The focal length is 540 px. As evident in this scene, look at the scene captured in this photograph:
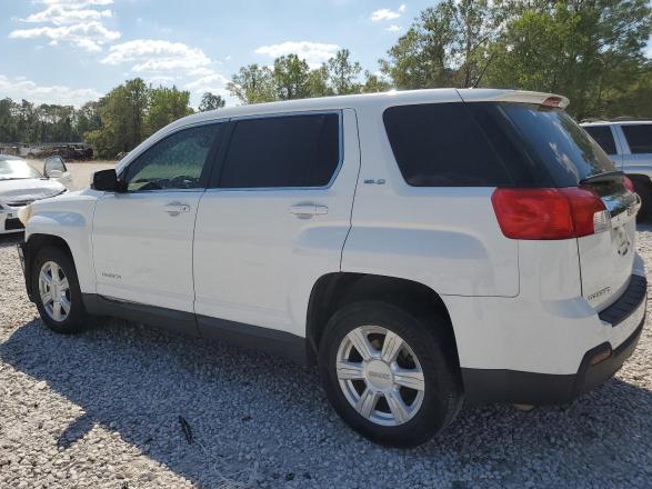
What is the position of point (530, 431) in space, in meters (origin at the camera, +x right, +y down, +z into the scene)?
(1.18, 1.08, 3.08)

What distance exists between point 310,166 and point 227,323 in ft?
3.88

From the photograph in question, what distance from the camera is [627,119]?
33.0 ft

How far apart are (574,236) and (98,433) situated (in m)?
2.82

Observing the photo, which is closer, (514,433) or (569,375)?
(569,375)

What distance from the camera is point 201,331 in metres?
3.71

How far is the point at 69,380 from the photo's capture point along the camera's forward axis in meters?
3.92

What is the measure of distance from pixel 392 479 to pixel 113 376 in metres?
2.32

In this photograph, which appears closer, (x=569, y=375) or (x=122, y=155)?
(x=569, y=375)

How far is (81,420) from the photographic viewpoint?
333cm

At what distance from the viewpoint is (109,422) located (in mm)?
3300

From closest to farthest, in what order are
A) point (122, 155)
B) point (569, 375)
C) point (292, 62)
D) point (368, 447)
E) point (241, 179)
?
point (569, 375) < point (368, 447) < point (241, 179) < point (122, 155) < point (292, 62)

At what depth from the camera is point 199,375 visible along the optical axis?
13.0 ft

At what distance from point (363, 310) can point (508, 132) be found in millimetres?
1139

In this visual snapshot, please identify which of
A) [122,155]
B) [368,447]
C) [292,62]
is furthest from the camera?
[292,62]

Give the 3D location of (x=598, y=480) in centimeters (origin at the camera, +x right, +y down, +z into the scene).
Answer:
(133, 115, 260)

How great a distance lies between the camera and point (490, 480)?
2644mm

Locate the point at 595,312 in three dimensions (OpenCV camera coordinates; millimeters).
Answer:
(1244, 315, 2466)

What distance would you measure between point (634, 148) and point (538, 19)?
2321 cm

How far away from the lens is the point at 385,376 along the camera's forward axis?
2.87m

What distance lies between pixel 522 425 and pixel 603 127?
8896 millimetres

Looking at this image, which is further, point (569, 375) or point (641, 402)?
point (641, 402)

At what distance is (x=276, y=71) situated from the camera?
51.1 m
